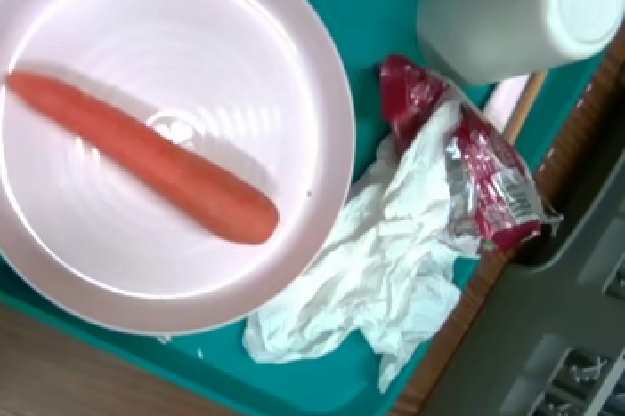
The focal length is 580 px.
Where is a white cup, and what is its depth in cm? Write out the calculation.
Position in the image: (522, 15)
Edges: (419, 20), (622, 20)
Size in pixels = 622 - 419 = 203 px
Physical size ~ 10.0 cm
Depth = focal length * physical size / size in pixels = 580 * 10.0 / 203 = 28.6 cm
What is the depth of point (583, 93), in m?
0.393
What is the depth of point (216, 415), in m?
0.338
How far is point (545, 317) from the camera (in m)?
0.366
